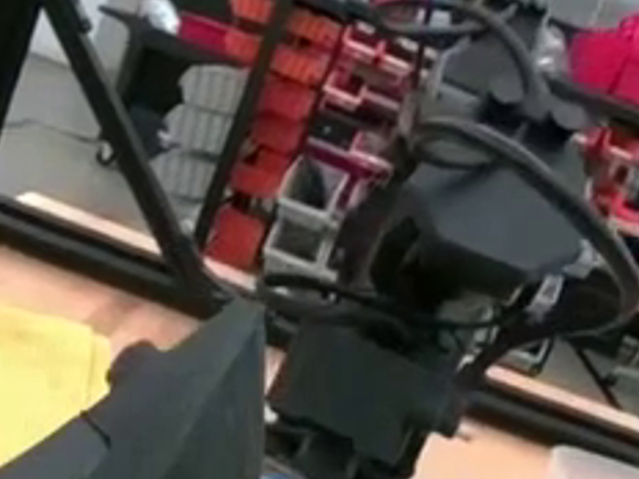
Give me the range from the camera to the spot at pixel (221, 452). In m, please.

0.084

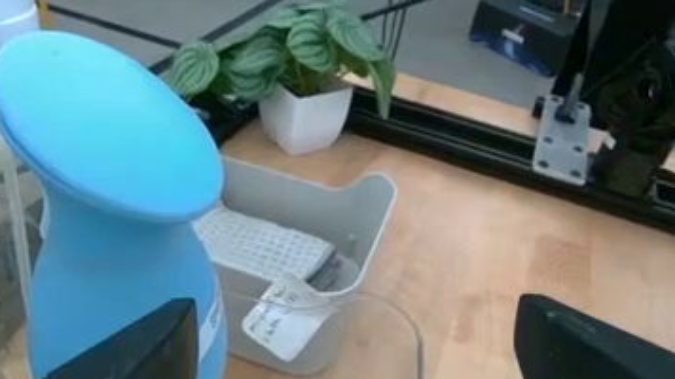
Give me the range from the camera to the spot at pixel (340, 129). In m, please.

0.605

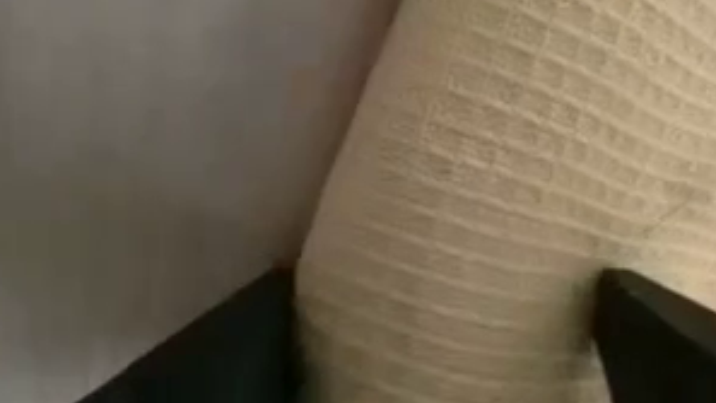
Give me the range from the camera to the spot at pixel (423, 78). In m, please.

0.090

